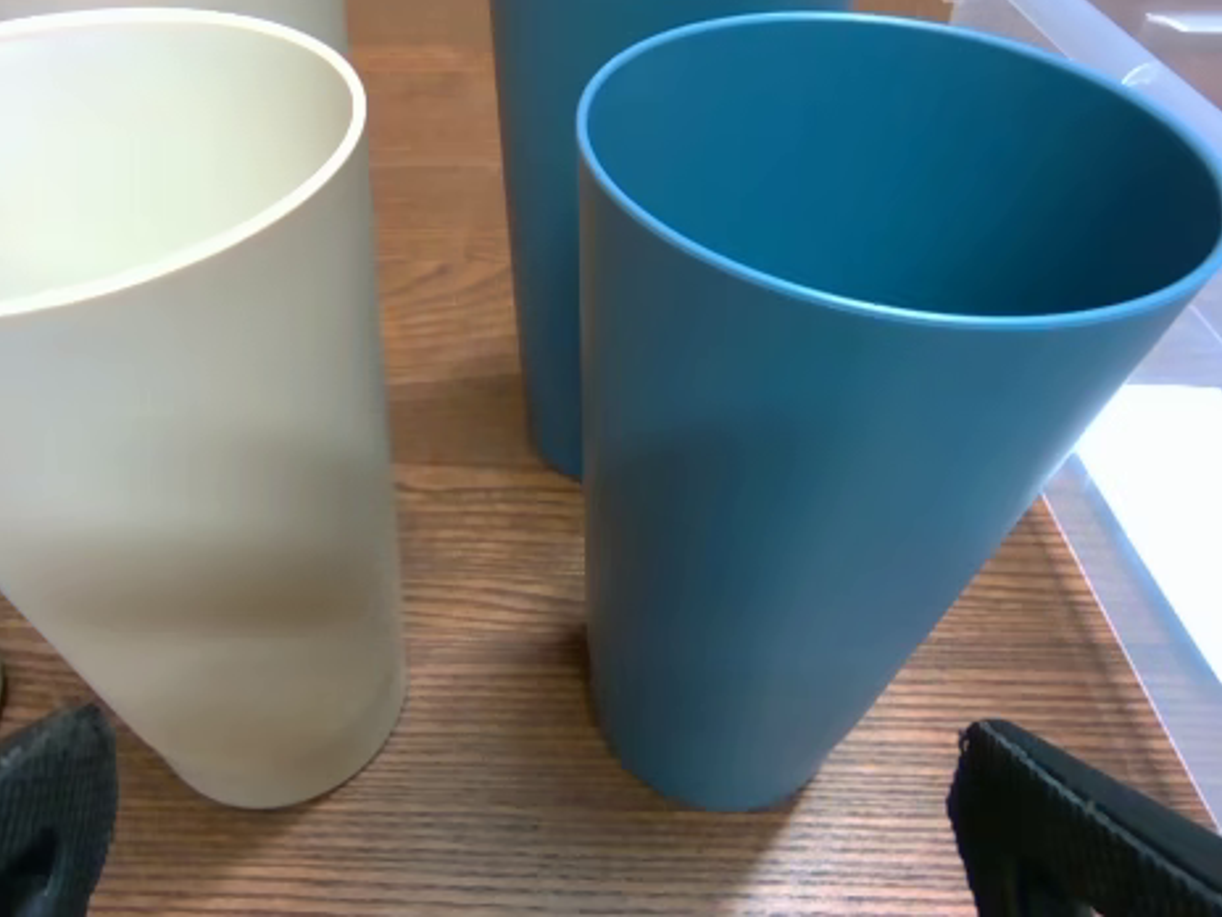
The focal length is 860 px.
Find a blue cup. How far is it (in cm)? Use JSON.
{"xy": [883, 362], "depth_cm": 9.8}
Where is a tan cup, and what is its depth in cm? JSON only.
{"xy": [88, 362], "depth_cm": 10.3}
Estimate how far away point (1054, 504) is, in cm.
28.3
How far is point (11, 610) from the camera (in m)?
0.259
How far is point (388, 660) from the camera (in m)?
0.209
